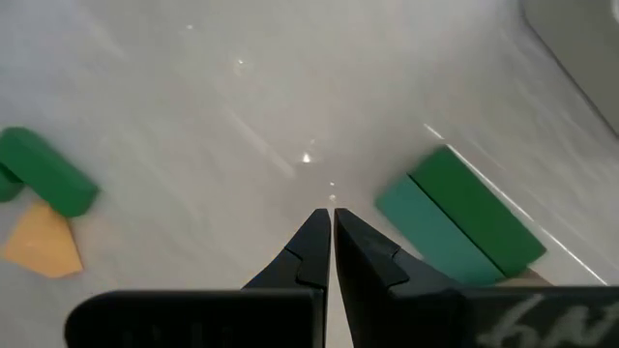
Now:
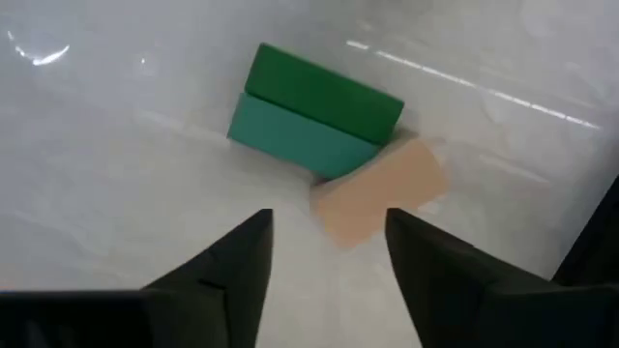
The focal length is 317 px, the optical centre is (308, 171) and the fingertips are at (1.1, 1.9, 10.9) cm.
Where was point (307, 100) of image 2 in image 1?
[457, 207]
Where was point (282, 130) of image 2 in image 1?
[423, 221]
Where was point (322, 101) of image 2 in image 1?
[470, 214]
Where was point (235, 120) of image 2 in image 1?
[386, 193]
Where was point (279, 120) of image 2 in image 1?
[425, 211]
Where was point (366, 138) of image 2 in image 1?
[495, 263]
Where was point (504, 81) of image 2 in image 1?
out of view
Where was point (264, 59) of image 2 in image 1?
[439, 159]
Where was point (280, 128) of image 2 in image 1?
[422, 218]
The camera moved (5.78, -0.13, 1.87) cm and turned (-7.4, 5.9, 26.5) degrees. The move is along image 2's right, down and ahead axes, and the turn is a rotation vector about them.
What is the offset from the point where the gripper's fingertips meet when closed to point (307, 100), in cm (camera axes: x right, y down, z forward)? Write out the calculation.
In image 1: (457, 207)
Lens distortion: small
Corrected for the turn = (457, 207) rotated by (7.4, -5.9, -26.5) degrees = (412, 106)
Parallax in x = 412 - 307 = 105 px
Pixels from centre = 412 - 308 = 104 px
Depth = (focal length × move right - pixels from centre × move ahead) / parallax = (317 × 5.78 - 104 × 1.87) / 105 = (1832.26 - 194.48) / 105 = 1637.78 / 105 = 15.6 cm
Right of the camera = (x - centre x) × depth / focal length = (307 - 308) × 15.6 / 317 = 0.0 cm
Down from the camera = (y - centre y) × depth / focal length = (100 - 171) × 15.6 / 317 = -3.5 cm
Offset = (right, down, depth) - fingertips = (0.0, -3.5, 15.6) - (1.1, 1.9, 10.9) = (-1.1, -5.4, 4.7) cm
Between the fingers? no
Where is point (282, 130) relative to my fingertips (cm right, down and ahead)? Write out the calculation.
In image 1: (423, 221)
Lens distortion: small
Corrected for the turn = (423, 221) rotated by (7.4, -5.9, -26.5) degrees = (389, 133)
Parallax in x = 389 - 282 = 107 px
Pixels from centre = 389 - 308 = 81 px
Depth = (focal length × move right - pixels from centre × move ahead) / parallax = (317 × 5.78 - 81 × 1.87) / 107 = (1832.26 - 151.47) / 107 = 1680.79 / 107 = 15.7 cm
Right of the camera = (x - centre x) × depth / focal length = (282 - 308) × 15.7 / 317 = -1.3 cm
Down from the camera = (y - centre y) × depth / focal length = (130 - 171) × 15.7 / 317 = -2.0 cm
Offset = (right, down, depth) - fingertips = (-1.3, -2.0, 15.7) - (1.1, 1.9, 10.9) = (-2.4, -3.9, 4.8) cm
Between the fingers? no
